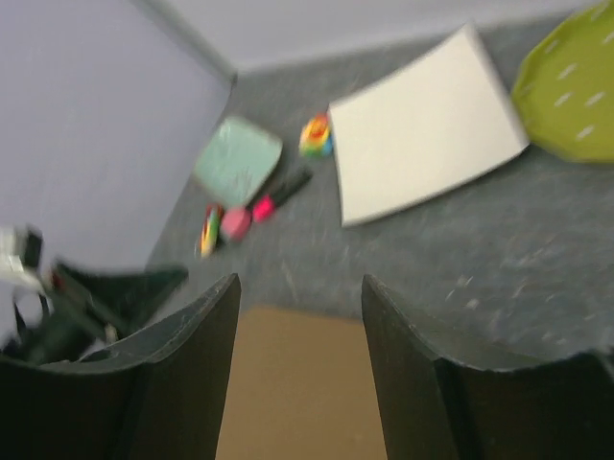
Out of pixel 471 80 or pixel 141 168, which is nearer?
pixel 471 80

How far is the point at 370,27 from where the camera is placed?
1.894ft

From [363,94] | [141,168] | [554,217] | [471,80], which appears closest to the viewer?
[554,217]

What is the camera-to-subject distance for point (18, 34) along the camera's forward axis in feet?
1.946

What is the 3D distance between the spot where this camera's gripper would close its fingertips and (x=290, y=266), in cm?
36.4

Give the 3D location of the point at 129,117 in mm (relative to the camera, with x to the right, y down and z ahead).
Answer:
(-347, -224, 733)

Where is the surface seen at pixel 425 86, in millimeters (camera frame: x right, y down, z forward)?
(154, -185, 477)

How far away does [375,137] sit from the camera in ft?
1.629

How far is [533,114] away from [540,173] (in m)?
0.066

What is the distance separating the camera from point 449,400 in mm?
61

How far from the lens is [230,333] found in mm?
131

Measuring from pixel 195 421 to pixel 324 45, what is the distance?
68.0cm

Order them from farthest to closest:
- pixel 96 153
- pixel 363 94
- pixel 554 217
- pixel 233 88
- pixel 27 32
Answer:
pixel 233 88 > pixel 96 153 > pixel 27 32 > pixel 363 94 > pixel 554 217

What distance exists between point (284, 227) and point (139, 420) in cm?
49.2

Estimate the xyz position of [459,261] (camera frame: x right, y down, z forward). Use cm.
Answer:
(15.6, 3.1, 38.0)

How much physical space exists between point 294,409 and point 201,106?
700 mm

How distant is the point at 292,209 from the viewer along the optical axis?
0.556 meters

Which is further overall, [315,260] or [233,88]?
[233,88]

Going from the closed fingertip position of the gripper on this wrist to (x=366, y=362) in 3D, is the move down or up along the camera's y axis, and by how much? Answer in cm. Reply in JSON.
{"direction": "down", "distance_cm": 9.5}

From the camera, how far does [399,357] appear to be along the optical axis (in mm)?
93

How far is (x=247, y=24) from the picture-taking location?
687mm

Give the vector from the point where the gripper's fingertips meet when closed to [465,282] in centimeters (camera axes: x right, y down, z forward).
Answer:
(16.0, 3.0, 21.9)

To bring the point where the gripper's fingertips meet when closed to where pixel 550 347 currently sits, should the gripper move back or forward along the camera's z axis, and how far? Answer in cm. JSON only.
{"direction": "forward", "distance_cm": 15.8}

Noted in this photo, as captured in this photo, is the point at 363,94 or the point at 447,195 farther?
the point at 363,94

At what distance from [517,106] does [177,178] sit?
0.666 m

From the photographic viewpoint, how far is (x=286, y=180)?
0.590 meters

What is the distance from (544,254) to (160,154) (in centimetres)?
71.5
